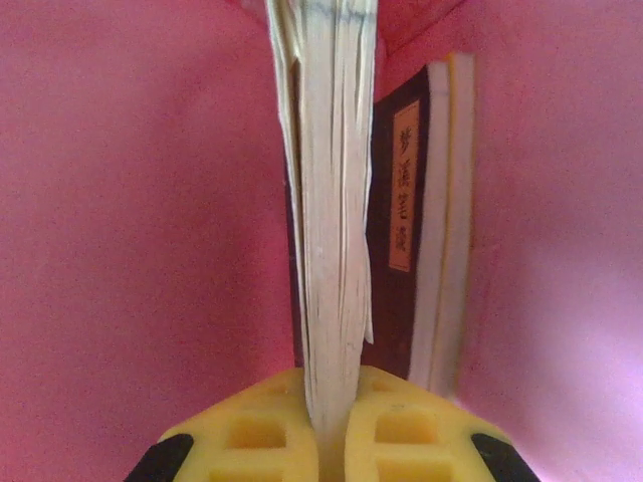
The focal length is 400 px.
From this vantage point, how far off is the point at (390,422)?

~70 mm

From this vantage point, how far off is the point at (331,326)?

~70 mm

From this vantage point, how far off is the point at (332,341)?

~70 mm

